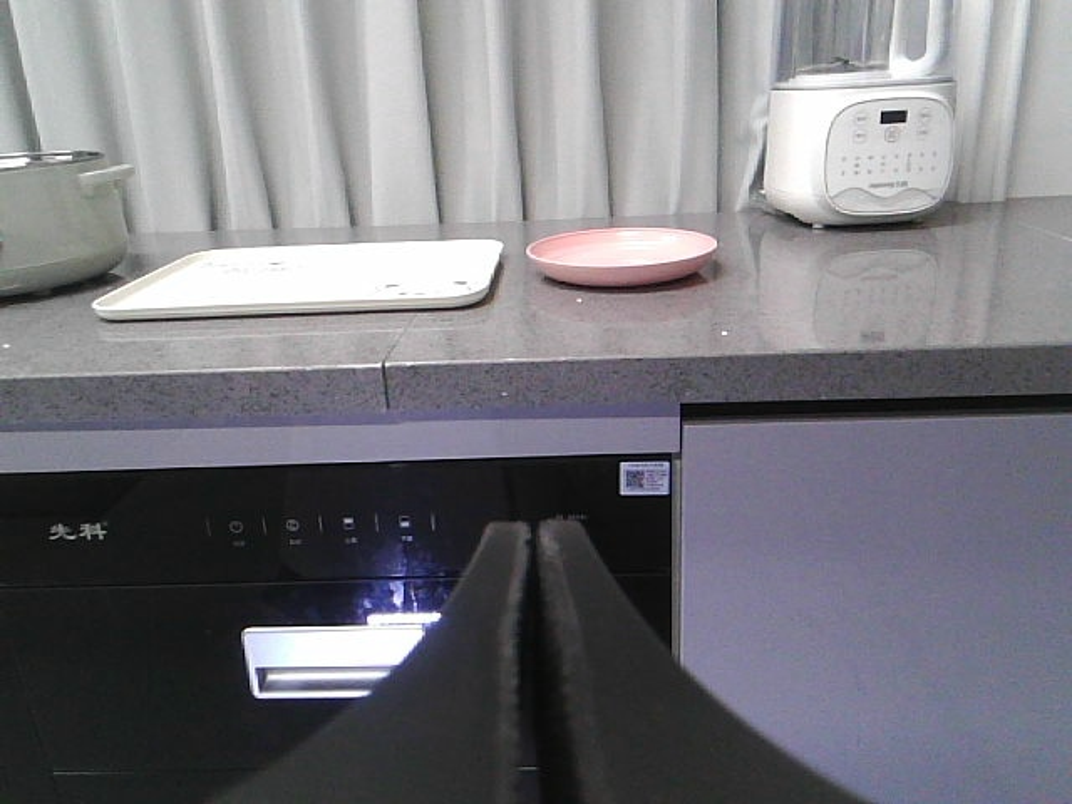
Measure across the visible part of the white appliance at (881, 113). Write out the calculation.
Actual span ≈ 21.3 cm
Edges: (769, 113), (953, 113)
Span in the image = 953 - 769 = 184 px
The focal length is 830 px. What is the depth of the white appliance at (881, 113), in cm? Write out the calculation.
Distance = focal length · actual span / span in the image = 830 · 21.3 / 184 = 96.1 cm
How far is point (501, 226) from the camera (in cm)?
119.3
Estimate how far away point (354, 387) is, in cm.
63.8
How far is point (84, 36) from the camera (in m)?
1.20
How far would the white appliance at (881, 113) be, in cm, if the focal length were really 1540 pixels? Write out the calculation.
Distance = focal length · actual span / span in the image = 1540 · 21.3 / 184 = 178.3 cm
